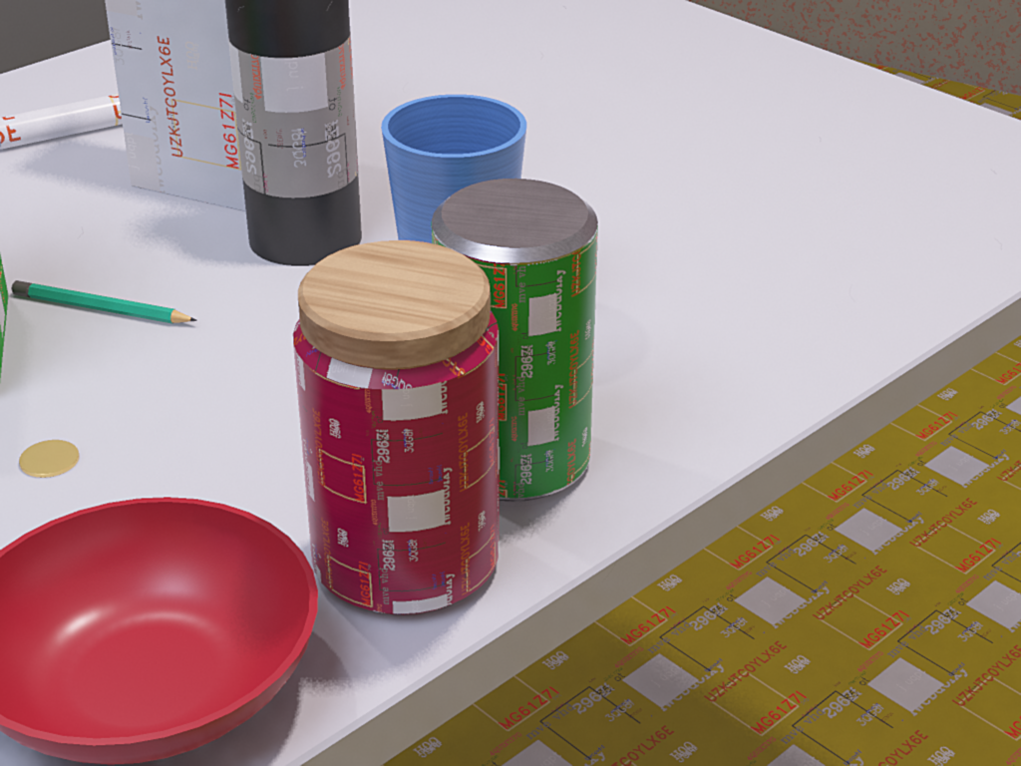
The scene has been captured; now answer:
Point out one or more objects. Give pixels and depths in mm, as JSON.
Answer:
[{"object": "coin", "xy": [49, 458], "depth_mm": 728}, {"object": "pencil", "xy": [99, 302], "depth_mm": 828}]

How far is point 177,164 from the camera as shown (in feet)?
3.02

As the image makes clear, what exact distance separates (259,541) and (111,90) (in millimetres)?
502

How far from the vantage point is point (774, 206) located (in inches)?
36.34

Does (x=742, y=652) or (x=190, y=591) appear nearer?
(x=190, y=591)

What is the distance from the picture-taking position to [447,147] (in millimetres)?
803

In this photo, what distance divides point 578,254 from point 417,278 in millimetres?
75

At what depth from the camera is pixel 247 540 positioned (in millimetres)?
642

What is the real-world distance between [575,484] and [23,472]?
238 millimetres

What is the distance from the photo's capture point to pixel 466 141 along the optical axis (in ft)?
2.63

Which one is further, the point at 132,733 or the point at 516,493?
the point at 516,493

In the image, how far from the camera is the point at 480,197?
671 millimetres

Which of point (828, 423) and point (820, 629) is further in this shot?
point (820, 629)

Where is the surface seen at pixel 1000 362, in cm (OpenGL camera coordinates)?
(69.5, 2.9, -238.0)

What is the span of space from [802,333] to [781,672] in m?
1.11

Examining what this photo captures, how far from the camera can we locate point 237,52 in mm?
814

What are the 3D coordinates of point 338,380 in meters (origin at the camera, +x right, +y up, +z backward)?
(-0.060, 0.001, -0.585)

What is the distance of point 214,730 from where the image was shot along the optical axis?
55.7 centimetres
